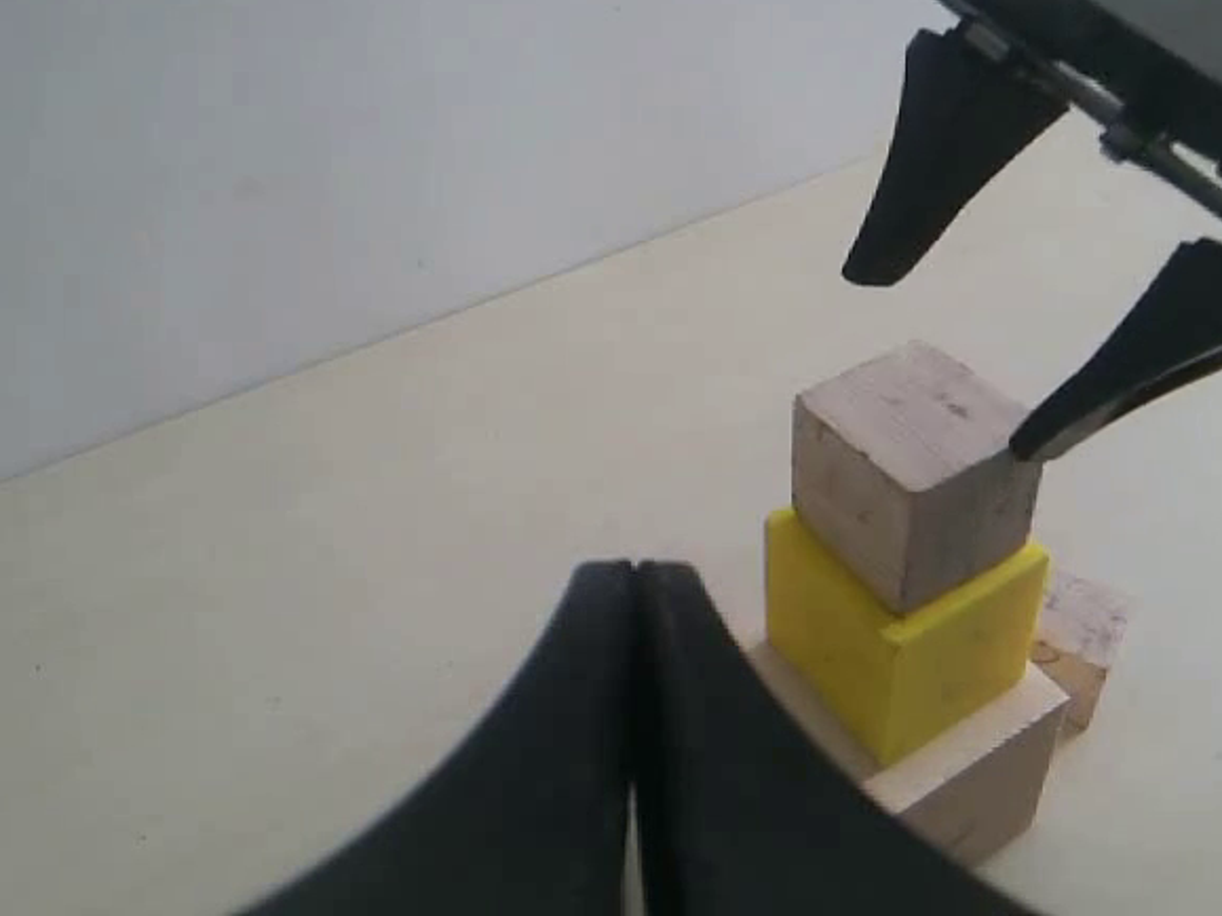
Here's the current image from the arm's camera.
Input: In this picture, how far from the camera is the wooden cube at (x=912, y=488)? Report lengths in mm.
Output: around 269 mm
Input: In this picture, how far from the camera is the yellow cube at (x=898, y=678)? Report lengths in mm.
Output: around 301 mm
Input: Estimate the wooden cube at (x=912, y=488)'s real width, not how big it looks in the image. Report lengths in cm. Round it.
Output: around 7 cm
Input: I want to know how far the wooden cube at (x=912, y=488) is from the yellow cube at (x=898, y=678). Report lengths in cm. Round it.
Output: around 7 cm
